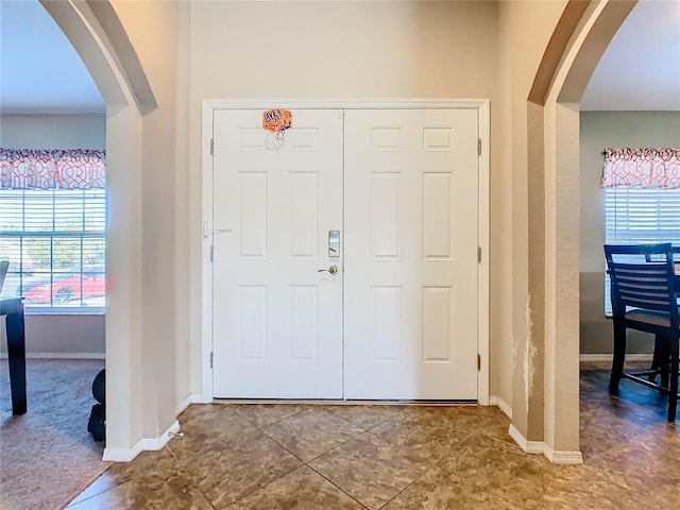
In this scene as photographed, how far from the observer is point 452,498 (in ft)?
4.58

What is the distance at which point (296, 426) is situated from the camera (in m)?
1.96

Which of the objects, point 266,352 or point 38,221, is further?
point 38,221

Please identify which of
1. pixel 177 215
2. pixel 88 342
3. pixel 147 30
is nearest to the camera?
pixel 147 30

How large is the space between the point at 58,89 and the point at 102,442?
9.76 ft

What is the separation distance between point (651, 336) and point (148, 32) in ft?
15.9

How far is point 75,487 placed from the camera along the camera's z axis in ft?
4.83

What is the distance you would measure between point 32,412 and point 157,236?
63.8 inches

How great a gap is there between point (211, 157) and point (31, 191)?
255 centimetres

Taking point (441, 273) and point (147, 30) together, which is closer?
point (147, 30)

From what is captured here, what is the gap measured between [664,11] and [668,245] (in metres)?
1.45

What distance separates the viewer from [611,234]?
10.7 ft

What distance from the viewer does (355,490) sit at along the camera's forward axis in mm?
1438

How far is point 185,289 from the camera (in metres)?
2.20

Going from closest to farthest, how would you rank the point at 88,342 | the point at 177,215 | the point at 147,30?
the point at 147,30 → the point at 177,215 → the point at 88,342

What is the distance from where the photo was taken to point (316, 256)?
226 cm

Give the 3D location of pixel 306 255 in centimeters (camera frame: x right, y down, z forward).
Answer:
(-23, 0, 226)

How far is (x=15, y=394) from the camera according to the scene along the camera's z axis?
7.01ft

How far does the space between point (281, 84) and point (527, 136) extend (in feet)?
5.23

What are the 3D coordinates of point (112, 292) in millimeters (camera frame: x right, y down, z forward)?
(-1167, 193, 1657)

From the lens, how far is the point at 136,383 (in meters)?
1.70

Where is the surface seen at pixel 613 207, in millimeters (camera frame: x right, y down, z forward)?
(2754, -476, 3258)

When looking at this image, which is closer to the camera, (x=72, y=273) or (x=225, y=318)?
(x=225, y=318)
